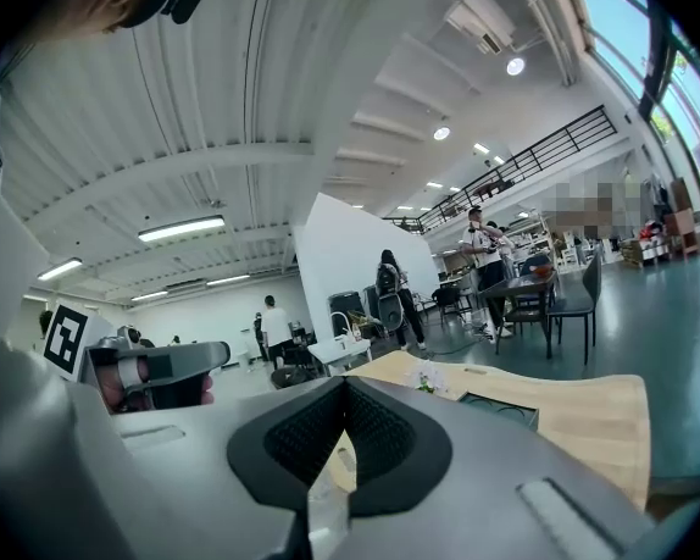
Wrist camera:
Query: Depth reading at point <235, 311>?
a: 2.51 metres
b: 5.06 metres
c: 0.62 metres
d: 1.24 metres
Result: b
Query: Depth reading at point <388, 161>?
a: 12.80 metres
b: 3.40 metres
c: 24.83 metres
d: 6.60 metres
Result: d
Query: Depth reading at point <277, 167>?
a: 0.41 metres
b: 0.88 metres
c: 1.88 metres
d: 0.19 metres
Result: c
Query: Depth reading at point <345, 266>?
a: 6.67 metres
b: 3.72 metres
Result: b
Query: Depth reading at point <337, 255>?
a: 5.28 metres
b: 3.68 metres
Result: b
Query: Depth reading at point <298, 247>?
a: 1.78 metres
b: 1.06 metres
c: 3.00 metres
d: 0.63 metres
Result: c
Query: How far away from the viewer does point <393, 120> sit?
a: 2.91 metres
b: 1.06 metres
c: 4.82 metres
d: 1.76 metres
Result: c
